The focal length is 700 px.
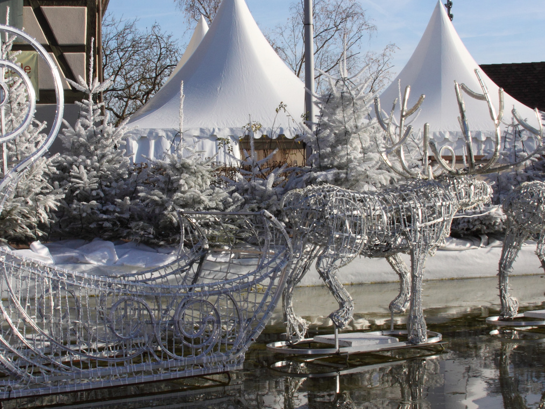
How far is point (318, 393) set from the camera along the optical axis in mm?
5229

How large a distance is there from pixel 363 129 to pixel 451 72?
19.4 ft

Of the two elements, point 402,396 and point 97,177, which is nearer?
point 402,396

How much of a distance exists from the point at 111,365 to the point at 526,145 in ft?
41.9

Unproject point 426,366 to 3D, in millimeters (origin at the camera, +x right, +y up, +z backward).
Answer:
(1304, -1369, -5909)

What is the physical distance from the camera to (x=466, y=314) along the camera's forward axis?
8.37 m

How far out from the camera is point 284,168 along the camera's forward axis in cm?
1194

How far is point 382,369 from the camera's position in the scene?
19.2ft

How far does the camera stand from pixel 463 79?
16345 mm

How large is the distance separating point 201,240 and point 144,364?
1526 millimetres

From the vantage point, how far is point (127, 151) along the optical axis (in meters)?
13.2

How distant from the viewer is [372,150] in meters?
11.5

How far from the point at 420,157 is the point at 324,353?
8.14m

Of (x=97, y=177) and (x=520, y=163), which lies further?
(x=97, y=177)

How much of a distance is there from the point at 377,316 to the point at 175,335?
146 inches

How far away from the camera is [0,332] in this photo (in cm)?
485

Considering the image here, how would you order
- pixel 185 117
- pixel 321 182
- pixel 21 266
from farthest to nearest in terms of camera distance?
pixel 185 117 > pixel 321 182 > pixel 21 266

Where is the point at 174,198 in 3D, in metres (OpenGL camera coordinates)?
(-1.52, 0.10, -10.86)

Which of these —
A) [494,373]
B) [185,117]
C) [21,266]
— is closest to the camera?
[21,266]

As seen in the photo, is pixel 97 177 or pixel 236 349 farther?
pixel 97 177

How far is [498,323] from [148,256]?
532cm

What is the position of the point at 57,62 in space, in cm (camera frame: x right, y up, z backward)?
(-437, 289, -1419)

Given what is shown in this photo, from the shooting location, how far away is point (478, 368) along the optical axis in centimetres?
586
